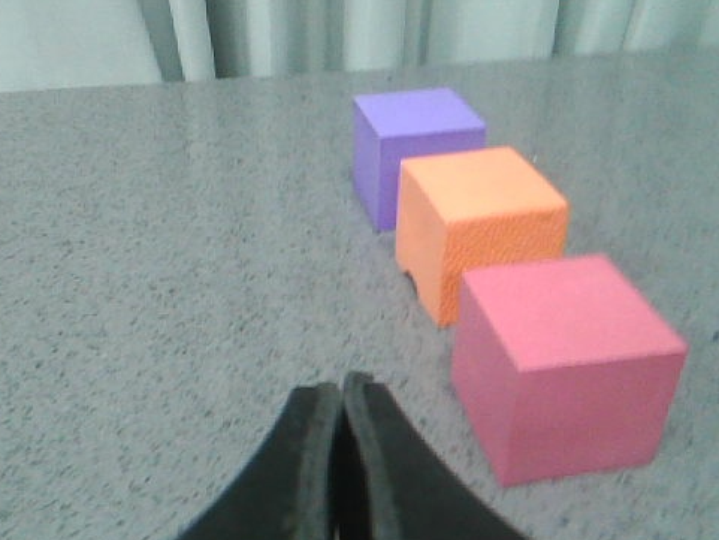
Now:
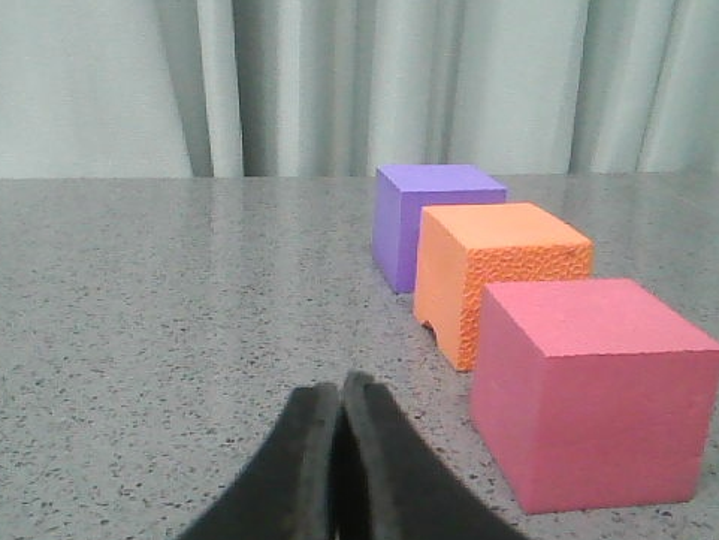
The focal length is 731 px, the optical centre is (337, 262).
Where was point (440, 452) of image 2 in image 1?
[423, 425]
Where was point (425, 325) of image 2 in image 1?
[406, 273]
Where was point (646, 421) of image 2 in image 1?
[611, 411]
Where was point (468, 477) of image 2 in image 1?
[451, 453]
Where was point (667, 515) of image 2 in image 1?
[628, 481]
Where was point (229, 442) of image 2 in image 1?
[227, 424]
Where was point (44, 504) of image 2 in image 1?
[63, 507]
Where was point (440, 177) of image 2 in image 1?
[418, 111]
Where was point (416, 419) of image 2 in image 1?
[401, 390]
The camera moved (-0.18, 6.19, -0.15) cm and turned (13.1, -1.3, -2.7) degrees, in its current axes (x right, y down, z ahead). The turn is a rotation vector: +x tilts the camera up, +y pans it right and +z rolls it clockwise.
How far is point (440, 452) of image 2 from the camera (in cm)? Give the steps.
Same point in image 1: (423, 425)
Lens distortion: small
With the camera's turn undone = (423, 425) rotated by (-13.1, 1.3, 2.7) degrees = (435, 619)
Disparity in y = 619 - 452 = 167 px
Pixels from centre = 619 - 262 = 357 px
Depth = (focal length · move down - pixels from centre · move ahead) / disparity = (731 · 6.19 - 357 · (-0.15)) / 167 = (4524.89 - (-53.55)) / 167 = 4578.44 / 167 = 27.4 cm
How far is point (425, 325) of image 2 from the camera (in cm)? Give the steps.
Same point in image 1: (406, 273)
Lens distortion: small
With the camera's turn undone = (406, 273) rotated by (-13.1, 1.3, 2.7) degrees = (421, 448)
Disparity in y = 448 - 325 = 123 px
Pixels from centre = 448 - 262 = 186 px
Depth = (focal length · move down - pixels from centre · move ahead) / disparity = (731 · 6.19 - 186 · (-0.15)) / 123 = (4524.89 - (-27.9)) / 123 = 4552.79 / 123 = 37.0 cm
